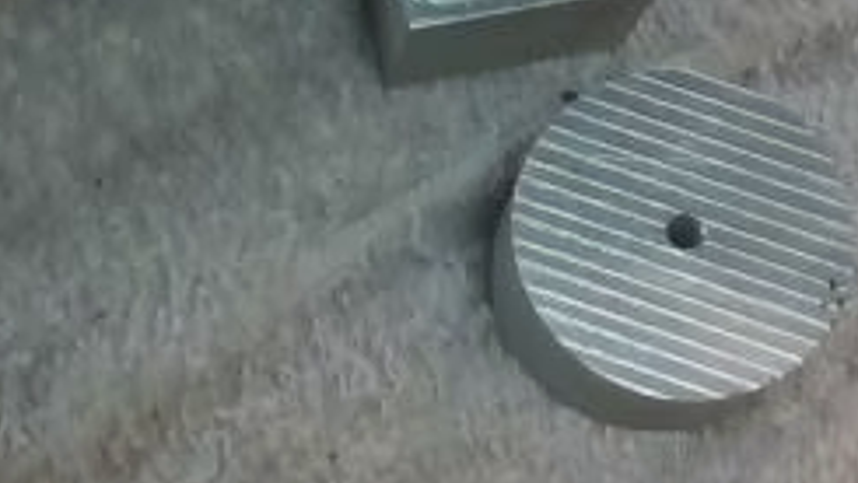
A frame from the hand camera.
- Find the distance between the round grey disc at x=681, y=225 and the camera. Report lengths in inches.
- about 12 in
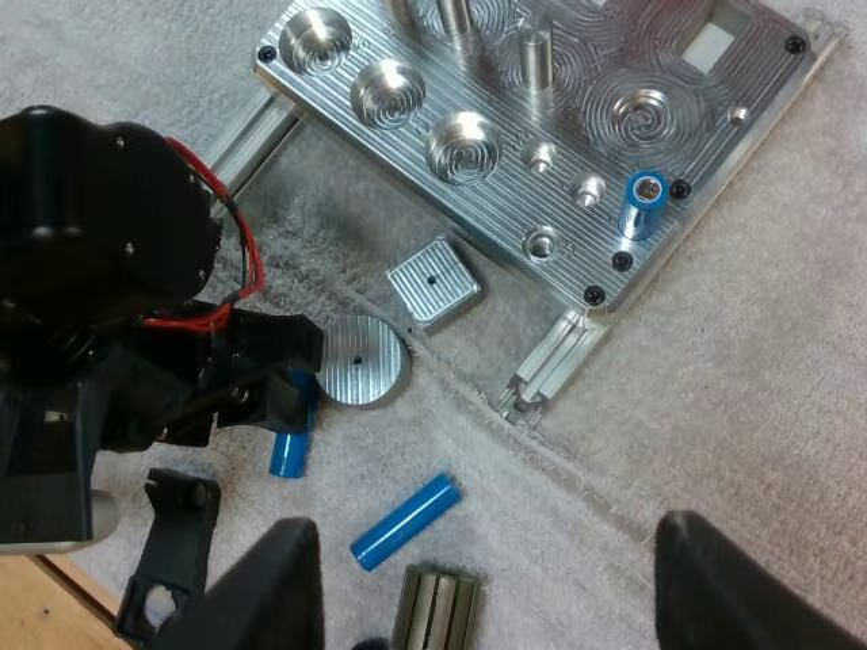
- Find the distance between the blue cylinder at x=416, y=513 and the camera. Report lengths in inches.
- about 17 in
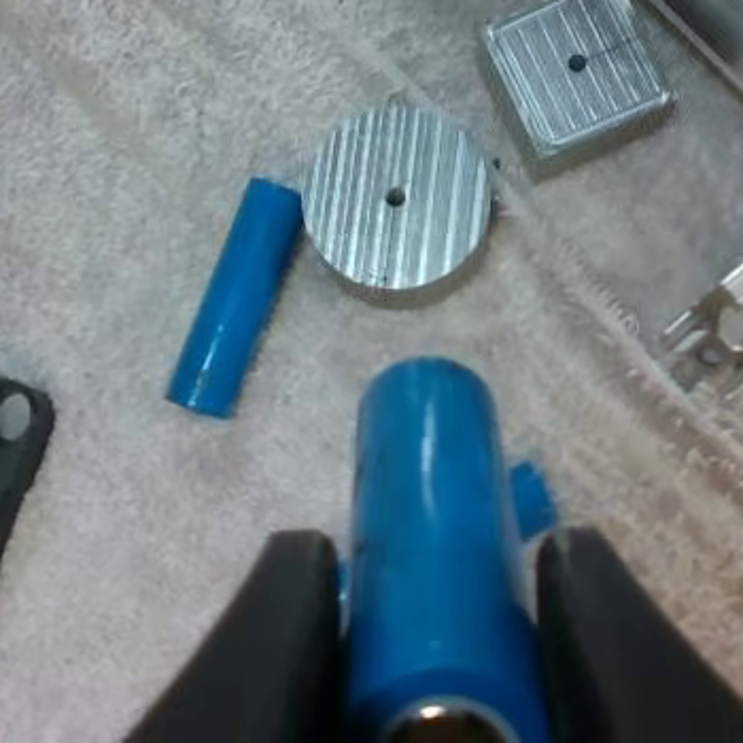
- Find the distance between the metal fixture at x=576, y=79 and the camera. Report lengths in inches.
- about 13 in
